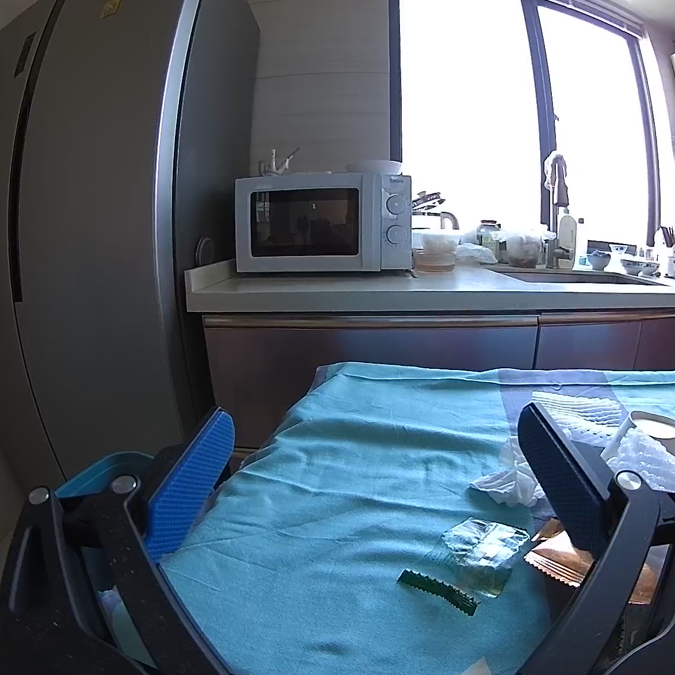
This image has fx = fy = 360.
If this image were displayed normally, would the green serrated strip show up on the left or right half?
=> Right
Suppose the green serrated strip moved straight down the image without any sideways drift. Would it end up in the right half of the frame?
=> Yes
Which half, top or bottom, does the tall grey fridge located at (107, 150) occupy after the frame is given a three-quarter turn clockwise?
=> Bottom
